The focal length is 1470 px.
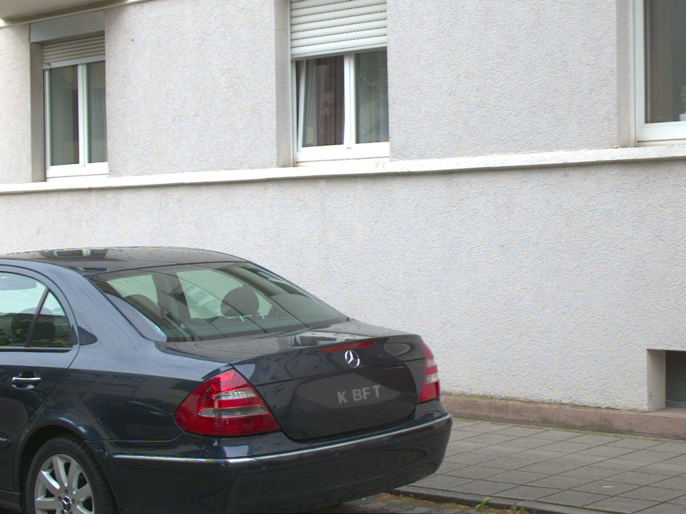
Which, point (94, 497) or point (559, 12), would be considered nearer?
point (94, 497)

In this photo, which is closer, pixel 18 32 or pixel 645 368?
pixel 645 368

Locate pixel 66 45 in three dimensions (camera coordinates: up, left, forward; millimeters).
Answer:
(1997, 2628, 13932)

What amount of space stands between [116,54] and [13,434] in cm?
668

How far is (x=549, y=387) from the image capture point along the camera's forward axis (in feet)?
32.8

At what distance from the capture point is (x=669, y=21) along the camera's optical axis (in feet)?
33.0

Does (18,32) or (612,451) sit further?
(18,32)

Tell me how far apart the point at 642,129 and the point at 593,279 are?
3.36ft

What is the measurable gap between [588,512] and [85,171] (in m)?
7.57

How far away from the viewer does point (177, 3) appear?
12.6 m

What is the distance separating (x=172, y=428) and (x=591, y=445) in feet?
12.7

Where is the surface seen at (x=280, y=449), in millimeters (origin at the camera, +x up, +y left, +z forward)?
(-851, 277, 6517)

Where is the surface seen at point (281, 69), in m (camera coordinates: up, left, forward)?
(1.48, 0.49, 11.70)

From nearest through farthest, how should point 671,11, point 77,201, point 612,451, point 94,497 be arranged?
point 94,497, point 612,451, point 671,11, point 77,201

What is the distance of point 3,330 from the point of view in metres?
7.56

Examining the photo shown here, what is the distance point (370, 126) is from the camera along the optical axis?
38.0 feet

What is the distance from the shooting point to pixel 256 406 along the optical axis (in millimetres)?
6342

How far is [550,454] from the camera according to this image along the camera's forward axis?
9313 mm

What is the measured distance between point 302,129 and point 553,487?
4479 millimetres

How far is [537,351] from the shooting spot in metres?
10.1

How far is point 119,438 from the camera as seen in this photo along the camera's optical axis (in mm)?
6570

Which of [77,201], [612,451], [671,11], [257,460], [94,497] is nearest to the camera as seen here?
[257,460]

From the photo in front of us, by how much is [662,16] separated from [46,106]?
6547 mm
